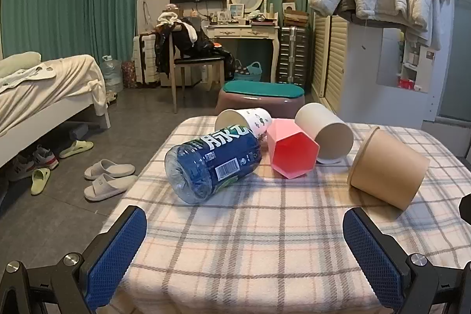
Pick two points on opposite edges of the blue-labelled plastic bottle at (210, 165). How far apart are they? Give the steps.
Actual size ≈ 12.1 cm
Endpoints: (169, 182), (259, 146)
Size in pixels = √((259 - 169)² + (182 - 146)²) = 97 px
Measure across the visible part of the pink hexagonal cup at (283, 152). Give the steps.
Actual size ≈ 6.2 cm
Endpoints: (271, 166), (304, 132)
Size in pixels = √((304 - 271)² + (166 - 132)²) = 47 px
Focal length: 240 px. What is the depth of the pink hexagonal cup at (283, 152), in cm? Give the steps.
Distance from the camera = focal length × actual size / size in pixels = 240 × 6.2 / 47 = 31.7 cm
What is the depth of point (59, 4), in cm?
207.9
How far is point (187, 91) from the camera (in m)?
2.511
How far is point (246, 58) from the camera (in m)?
2.519
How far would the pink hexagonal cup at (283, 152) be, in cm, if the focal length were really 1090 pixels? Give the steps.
Distance from the camera = focal length × actual size / size in pixels = 1090 × 6.2 / 47 = 143.8 cm
